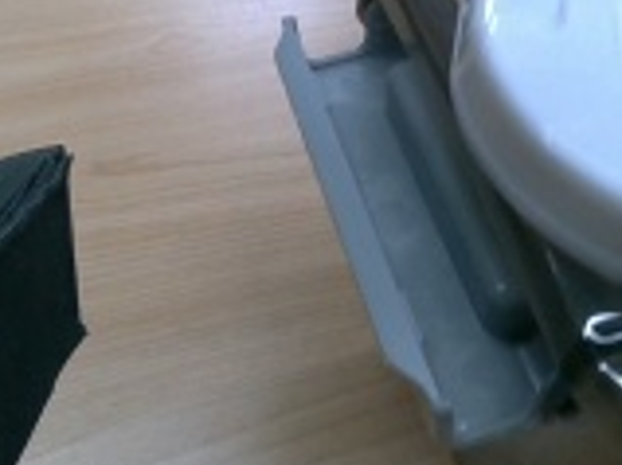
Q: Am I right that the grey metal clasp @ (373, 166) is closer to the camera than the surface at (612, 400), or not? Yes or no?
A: no
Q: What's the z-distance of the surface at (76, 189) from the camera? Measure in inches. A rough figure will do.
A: 11
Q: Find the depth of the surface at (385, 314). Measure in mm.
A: 135
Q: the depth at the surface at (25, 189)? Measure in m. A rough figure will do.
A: 0.09
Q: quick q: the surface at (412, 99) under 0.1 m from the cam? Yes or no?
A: no
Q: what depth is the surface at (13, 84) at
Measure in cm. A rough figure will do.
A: 31
